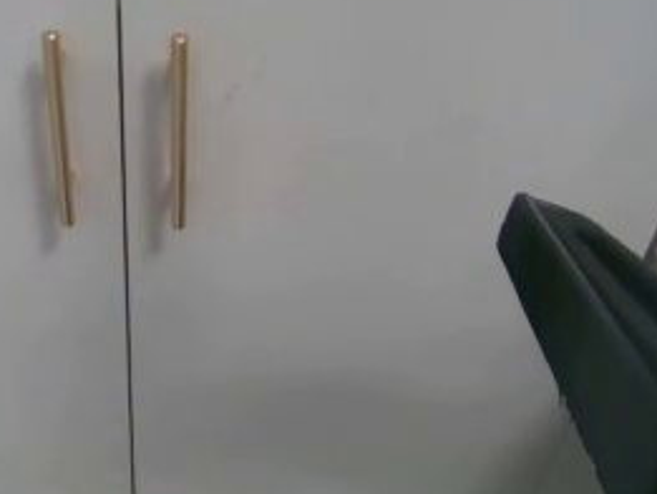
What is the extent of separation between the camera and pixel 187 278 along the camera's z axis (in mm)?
636

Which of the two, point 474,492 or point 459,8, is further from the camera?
point 474,492

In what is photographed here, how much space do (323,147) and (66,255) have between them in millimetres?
209

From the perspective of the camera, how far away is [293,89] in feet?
1.80

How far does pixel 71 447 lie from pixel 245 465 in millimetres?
167

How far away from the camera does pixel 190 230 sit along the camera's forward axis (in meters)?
0.61

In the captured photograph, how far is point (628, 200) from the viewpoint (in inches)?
25.44

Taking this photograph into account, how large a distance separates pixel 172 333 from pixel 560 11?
0.36 m

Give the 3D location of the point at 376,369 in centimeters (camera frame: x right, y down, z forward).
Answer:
(3.6, 10.5, 72.6)

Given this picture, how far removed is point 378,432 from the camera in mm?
777

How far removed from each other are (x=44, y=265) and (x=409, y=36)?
1.018 feet

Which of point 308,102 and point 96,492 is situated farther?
point 96,492

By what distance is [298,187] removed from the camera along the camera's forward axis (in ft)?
1.96

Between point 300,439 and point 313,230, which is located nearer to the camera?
point 313,230

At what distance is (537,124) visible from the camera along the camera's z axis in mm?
595

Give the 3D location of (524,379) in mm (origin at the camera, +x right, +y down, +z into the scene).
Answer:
(161, 114, 754)

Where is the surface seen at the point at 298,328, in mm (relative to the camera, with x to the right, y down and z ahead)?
(-28, 68, 684)

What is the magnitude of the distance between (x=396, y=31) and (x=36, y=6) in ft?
0.74

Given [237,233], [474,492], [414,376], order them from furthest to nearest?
[474,492], [414,376], [237,233]

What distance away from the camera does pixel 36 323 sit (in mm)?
642

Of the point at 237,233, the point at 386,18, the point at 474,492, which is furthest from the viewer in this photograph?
the point at 474,492

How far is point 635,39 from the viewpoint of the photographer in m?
0.57

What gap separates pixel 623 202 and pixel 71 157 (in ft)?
1.30
